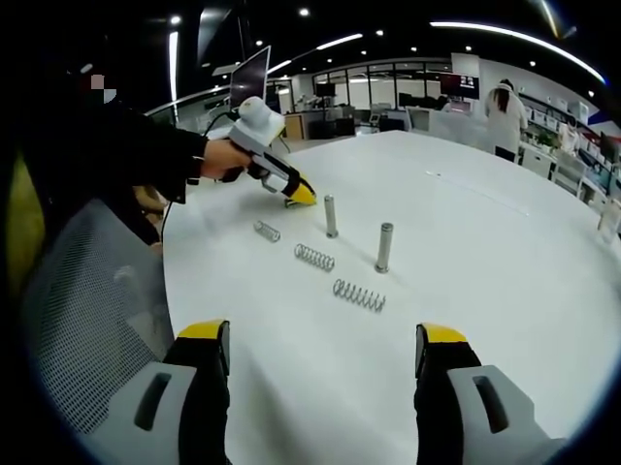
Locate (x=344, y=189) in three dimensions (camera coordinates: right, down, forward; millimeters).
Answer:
(53, -93, 398)

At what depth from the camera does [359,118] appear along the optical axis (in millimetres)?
4958

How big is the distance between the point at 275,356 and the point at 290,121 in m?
5.049

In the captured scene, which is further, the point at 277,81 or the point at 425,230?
the point at 277,81

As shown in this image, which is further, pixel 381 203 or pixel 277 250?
pixel 381 203

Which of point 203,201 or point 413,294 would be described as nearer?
point 413,294

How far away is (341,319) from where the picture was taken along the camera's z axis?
0.178 m

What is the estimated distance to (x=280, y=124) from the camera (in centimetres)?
26.6

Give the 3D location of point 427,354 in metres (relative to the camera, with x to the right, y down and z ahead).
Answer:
(0.044, 0.048, 0.065)

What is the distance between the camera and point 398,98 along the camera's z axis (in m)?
4.172

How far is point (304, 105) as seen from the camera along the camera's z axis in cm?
430.3

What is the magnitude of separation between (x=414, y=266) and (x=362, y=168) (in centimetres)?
35.1

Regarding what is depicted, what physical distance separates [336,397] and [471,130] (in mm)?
1468

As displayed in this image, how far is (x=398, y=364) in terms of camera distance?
0.133 m

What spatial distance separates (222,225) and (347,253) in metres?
0.231

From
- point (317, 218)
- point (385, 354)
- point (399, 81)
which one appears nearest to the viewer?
point (385, 354)

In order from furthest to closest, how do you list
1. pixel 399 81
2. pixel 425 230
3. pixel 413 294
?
pixel 399 81
pixel 425 230
pixel 413 294

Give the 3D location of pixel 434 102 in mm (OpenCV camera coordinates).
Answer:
(2488, -2882, 3193)

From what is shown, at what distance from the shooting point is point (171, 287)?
0.227 metres

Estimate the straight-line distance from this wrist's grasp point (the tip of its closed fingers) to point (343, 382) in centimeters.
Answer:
5.3

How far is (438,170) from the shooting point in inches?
18.00

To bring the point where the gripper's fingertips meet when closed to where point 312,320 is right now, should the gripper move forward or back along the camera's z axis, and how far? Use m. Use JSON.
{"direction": "forward", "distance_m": 0.054}

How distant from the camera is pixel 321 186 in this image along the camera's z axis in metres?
0.424

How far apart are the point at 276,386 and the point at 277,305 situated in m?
0.084

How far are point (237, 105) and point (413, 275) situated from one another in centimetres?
80.1

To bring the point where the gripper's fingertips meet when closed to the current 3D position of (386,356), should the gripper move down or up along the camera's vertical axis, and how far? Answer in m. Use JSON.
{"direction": "down", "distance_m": 0.036}

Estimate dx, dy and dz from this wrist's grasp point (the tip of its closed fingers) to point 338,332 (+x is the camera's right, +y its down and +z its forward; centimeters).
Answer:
(1.4, 2.3, 4.1)
